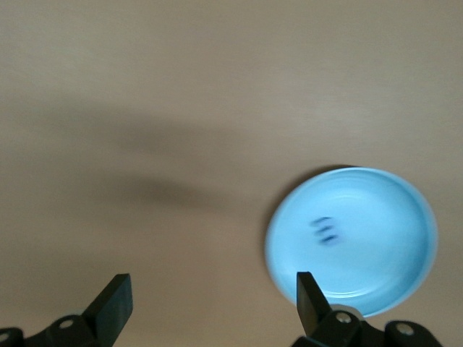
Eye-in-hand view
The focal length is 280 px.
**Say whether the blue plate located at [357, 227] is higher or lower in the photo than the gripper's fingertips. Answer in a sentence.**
The blue plate located at [357, 227] is higher in the photo.

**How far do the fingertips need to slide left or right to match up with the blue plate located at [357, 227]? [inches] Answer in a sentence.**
The lateral offset of the blue plate located at [357, 227] from the gripper fingertips is 6.6 inches right.

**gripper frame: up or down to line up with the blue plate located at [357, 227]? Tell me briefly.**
The gripper should go down.

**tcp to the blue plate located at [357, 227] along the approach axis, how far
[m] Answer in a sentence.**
Along where the gripper points, the separation between its tips and the blue plate located at [357, 227] is 0.180 meters.

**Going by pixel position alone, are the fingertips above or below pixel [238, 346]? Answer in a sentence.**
In the image, the fingertips are above pixel [238, 346].

